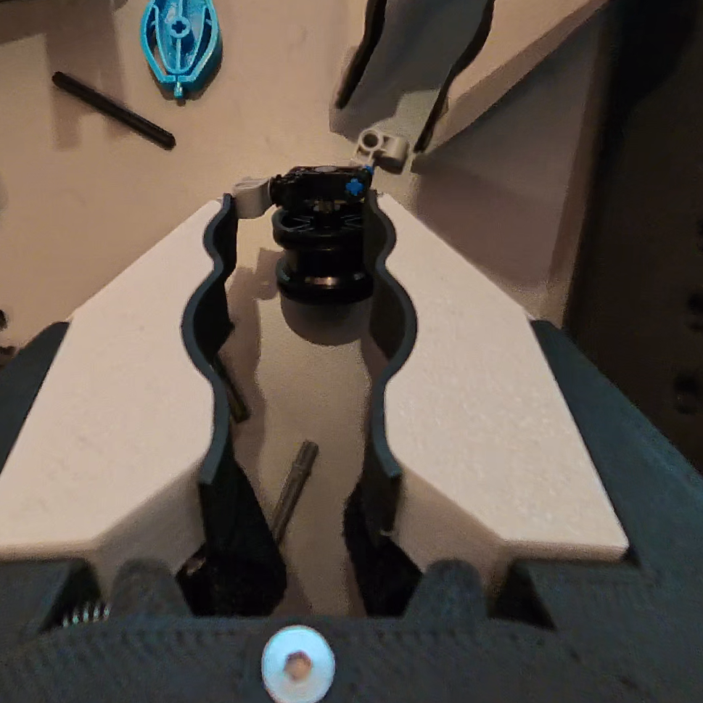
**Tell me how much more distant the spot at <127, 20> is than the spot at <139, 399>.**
102 mm.

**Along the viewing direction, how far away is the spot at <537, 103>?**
186 mm.

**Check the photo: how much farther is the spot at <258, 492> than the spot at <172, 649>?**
117 mm.

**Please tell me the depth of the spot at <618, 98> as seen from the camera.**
173 mm.

